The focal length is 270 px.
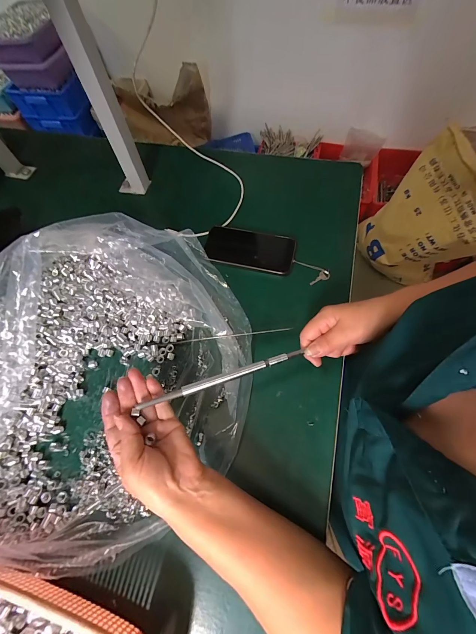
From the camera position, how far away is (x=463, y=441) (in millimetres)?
175

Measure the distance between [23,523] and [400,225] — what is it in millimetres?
1278

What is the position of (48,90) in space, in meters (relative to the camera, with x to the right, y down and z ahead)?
(-0.741, -0.890, 1.077)

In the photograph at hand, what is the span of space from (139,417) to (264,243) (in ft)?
1.138

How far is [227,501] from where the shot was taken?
0.280m

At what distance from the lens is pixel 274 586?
251 mm

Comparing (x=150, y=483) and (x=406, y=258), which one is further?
(x=406, y=258)

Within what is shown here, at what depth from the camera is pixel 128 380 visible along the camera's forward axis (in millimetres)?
316

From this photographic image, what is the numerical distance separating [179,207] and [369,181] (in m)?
1.205

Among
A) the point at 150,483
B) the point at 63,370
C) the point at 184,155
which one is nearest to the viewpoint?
the point at 150,483

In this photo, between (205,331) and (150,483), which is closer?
(150,483)

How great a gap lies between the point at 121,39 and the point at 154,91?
25.3 cm

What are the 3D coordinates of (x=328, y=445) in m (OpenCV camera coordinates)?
(0.119, 0.169, 0.362)

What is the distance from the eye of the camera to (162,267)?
0.465 metres

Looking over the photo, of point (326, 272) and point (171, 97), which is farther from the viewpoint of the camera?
point (171, 97)

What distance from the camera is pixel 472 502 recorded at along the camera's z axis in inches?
5.64

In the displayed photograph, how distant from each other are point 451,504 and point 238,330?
0.316 metres

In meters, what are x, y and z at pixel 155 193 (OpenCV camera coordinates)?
(-0.198, -0.299, 0.663)

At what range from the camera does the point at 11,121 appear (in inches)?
48.06

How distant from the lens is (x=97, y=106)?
1.389 feet

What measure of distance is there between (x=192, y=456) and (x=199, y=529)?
64 millimetres

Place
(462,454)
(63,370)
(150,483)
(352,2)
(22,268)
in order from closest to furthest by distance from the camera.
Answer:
(462,454)
(150,483)
(22,268)
(63,370)
(352,2)

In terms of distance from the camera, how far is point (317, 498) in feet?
1.099
